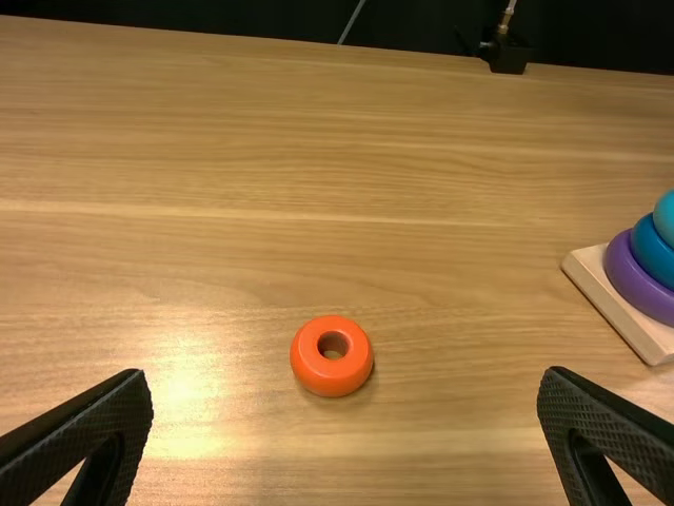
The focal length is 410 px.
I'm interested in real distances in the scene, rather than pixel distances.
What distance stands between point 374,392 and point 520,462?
0.254 feet

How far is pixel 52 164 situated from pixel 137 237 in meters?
0.11

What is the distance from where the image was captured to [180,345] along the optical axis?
223 mm

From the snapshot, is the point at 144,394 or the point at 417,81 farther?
the point at 417,81

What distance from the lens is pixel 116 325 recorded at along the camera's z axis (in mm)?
228

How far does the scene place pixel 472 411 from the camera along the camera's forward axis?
0.21m

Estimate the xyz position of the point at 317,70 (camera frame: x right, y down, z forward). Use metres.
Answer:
(-0.027, -0.215, 0.489)

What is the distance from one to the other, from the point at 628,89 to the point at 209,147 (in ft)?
1.84

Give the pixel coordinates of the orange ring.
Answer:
[332, 373]

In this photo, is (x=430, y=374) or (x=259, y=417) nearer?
(x=259, y=417)

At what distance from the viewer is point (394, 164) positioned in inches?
14.41

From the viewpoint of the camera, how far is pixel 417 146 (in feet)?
1.29

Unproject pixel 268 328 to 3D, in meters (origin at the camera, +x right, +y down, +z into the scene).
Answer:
(-0.042, 0.044, 0.237)

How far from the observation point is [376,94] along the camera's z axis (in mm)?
460

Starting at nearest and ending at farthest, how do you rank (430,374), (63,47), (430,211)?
(430,374) < (430,211) < (63,47)

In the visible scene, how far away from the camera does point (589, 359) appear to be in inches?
9.60

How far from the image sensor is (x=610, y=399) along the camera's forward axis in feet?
0.23

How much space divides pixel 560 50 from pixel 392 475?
65.7cm
